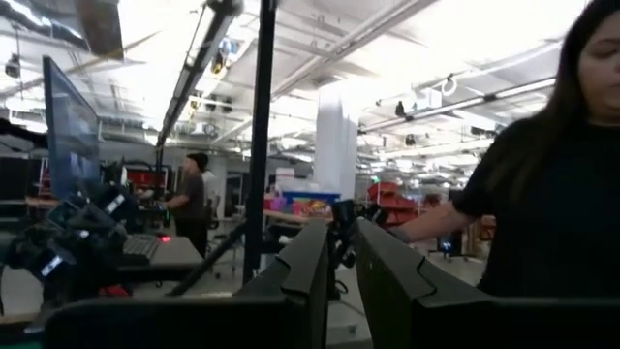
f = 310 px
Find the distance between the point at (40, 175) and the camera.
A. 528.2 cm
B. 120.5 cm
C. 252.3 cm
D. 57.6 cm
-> A. 528.2 cm
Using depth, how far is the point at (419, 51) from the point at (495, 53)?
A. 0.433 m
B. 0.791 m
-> B. 0.791 m
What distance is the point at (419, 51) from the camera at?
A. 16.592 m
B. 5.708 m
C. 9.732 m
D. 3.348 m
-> D. 3.348 m
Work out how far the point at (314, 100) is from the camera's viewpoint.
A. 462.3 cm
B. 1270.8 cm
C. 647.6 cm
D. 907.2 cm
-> A. 462.3 cm
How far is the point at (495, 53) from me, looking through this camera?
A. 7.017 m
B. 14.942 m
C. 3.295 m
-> C. 3.295 m
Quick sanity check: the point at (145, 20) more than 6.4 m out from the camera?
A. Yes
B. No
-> B. No
